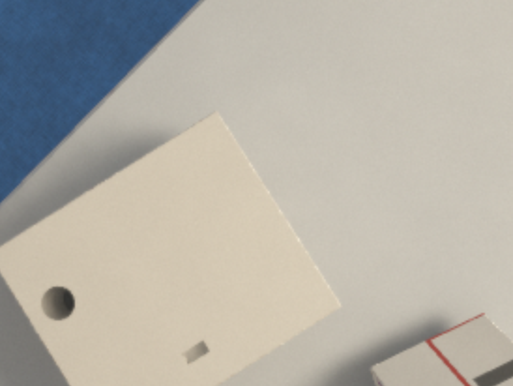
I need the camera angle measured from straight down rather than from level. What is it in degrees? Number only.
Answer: 8
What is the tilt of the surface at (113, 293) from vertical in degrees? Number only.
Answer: 90
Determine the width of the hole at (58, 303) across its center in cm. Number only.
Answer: 1.1
